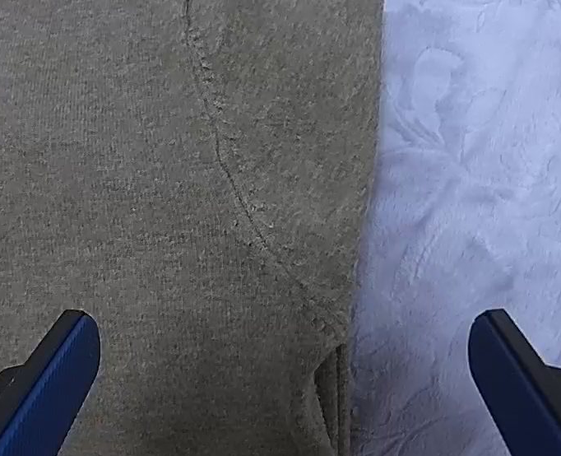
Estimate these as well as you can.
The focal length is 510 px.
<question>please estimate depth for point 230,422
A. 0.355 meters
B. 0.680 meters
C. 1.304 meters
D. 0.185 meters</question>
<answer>D</answer>
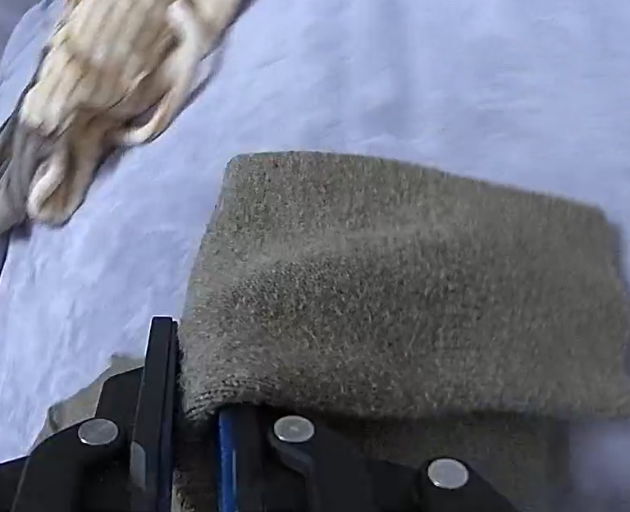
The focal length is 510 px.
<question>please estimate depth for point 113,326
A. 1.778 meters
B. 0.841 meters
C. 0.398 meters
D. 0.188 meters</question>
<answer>C</answer>
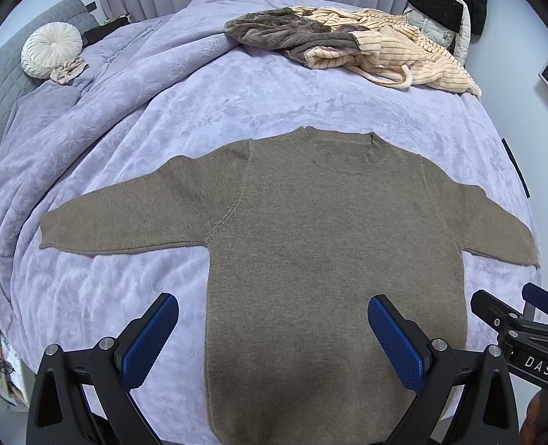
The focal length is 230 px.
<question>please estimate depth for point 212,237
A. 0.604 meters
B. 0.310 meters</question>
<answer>B</answer>
